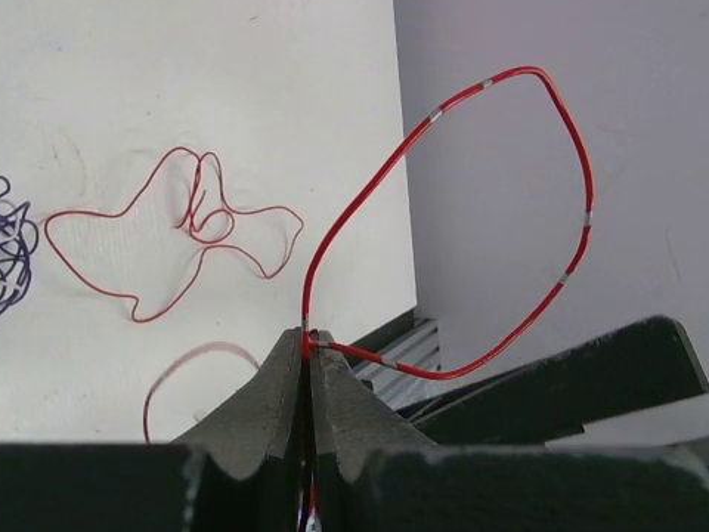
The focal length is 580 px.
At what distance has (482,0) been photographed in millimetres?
742

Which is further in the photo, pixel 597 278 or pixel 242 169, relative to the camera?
pixel 597 278

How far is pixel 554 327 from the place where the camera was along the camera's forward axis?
0.79 m

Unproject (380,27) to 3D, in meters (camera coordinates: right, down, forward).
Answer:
(0.031, -0.294, 0.720)

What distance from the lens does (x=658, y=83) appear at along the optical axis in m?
0.67

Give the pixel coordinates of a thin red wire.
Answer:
(575, 206)

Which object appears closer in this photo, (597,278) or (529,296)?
(597,278)

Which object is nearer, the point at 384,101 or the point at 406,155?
the point at 384,101

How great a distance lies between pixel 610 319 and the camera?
0.75 metres

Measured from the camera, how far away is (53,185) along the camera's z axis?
0.36 meters

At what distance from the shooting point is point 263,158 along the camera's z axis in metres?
0.54

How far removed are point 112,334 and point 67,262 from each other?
6.3 cm

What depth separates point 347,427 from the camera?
0.08 metres

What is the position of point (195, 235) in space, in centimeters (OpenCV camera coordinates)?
(-13.0, -2.5, 46.8)

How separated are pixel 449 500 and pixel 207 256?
1.533ft

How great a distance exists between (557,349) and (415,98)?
0.39 m

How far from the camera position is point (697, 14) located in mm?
640

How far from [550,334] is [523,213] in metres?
0.17
